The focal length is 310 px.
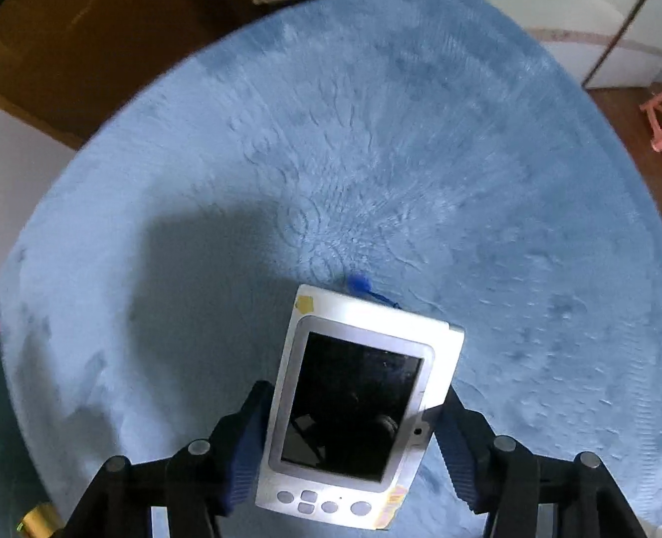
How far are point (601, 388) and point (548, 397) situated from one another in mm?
34

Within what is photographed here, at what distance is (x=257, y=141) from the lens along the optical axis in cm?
14.3

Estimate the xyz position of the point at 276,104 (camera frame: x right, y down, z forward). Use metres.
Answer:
(-0.030, -0.088, 0.146)

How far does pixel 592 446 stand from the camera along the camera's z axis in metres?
0.09

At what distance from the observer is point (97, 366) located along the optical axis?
0.14m

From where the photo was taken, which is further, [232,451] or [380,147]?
[380,147]

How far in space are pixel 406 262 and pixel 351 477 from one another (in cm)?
8.5

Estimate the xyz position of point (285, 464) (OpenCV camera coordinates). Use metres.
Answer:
(-0.017, 0.067, 0.090)

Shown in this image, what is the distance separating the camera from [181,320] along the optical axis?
136 mm

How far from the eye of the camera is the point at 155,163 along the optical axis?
15.5 centimetres

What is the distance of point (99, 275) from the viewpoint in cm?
15.2

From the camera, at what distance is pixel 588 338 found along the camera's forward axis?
102 mm

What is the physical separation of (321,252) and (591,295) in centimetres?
12.7

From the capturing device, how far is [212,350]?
0.13 metres

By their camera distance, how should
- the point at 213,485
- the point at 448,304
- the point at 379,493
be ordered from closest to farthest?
the point at 213,485
the point at 379,493
the point at 448,304

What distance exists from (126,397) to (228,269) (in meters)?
0.10

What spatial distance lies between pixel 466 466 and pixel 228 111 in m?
0.19

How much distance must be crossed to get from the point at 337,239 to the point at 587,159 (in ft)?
0.46

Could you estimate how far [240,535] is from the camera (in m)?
0.11

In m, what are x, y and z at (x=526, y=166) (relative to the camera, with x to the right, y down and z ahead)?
(0.090, -0.052, 0.119)

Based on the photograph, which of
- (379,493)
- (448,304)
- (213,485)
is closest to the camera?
(213,485)

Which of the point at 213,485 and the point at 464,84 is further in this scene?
the point at 464,84

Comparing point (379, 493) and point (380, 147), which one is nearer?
point (379, 493)
